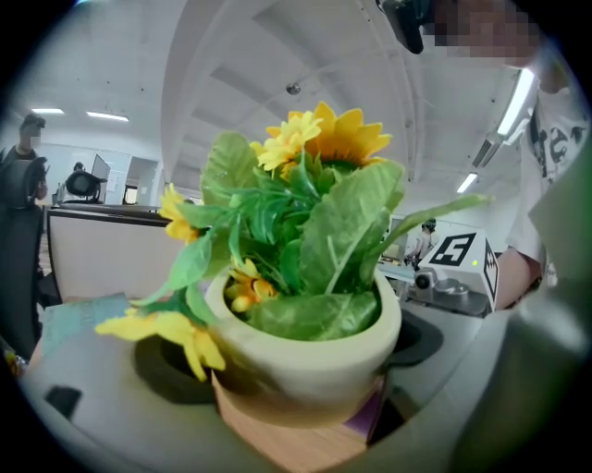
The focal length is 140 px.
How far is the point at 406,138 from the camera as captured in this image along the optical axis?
2.246 meters

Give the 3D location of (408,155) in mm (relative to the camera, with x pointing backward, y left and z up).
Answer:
(-2773, -2916, 2061)

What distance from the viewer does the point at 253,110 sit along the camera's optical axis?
2.518 meters

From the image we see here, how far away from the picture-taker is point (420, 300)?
0.406 feet

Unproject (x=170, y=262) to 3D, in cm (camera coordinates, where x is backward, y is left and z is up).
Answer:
(-34.7, 39.8, -9.1)

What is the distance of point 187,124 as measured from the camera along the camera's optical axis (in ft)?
8.472

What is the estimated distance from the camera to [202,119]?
255.9cm

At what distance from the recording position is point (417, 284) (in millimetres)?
131

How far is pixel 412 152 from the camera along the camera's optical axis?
261.5 cm

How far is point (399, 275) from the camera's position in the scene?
4.440 feet

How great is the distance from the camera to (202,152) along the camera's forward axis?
397.7cm
